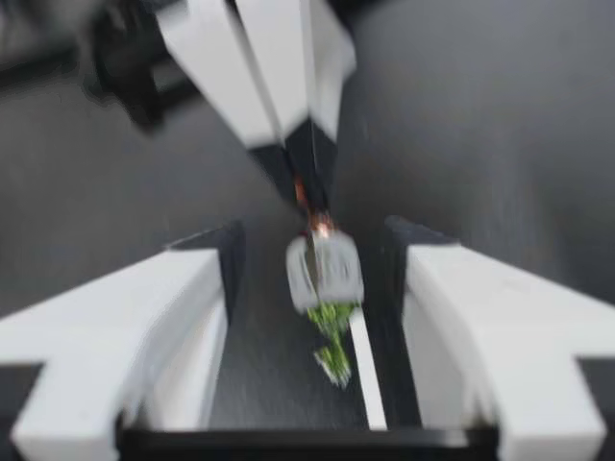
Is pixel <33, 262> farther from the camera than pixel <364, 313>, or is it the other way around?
pixel <33, 262>
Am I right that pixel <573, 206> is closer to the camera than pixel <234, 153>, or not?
Yes
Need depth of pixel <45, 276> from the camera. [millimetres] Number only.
443
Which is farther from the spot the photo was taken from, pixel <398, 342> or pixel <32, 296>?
pixel <32, 296>
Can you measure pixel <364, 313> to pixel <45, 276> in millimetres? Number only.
237
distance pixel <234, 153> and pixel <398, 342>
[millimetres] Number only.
198
